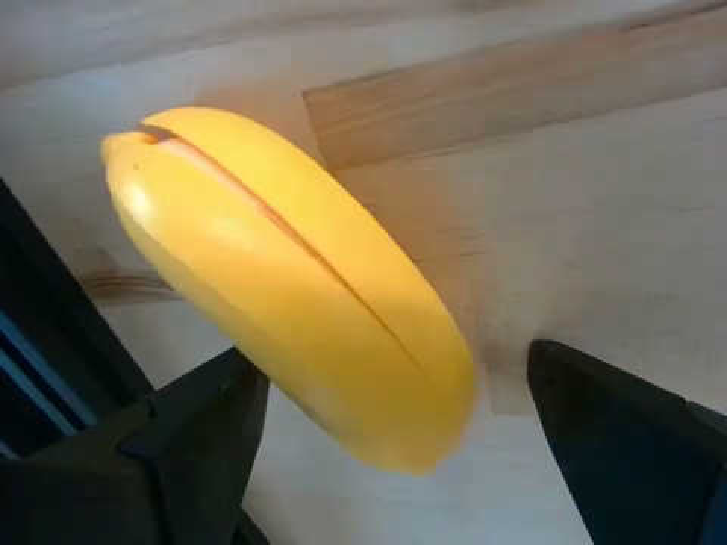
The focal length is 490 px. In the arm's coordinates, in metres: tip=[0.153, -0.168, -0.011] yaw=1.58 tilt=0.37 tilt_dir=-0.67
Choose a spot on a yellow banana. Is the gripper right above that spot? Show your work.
Yellow banana: pixel (244, 221)
Where the gripper would land: (412, 362)
Error right in the image ≈ -0.024 m
Error up in the image ≈ 0.044 m
Image right, in the arm's axes = (cos(yaw), sin(yaw)) = (cos(1.58), sin(1.58)) = (-0.009, 1.000)
Image up, in the arm's axes = (-sin(yaw), cos(yaw)) = (-1.000, -0.009)
Move = error right * image right + error up * image up = -0.024 * (-0.009, 1.000) + 0.044 * (-1.000, -0.009) = (-0.044, -0.024) m
Target = tip + move = (0.153, -0.168) + (-0.044, -0.024) = (0.109, -0.192) m
Length of the move = sqrt((-0.044)^2 + (-0.024)^2) = 0.050 m
Lined up (within 0.02 m)? 0.050 >= 0.02, so no
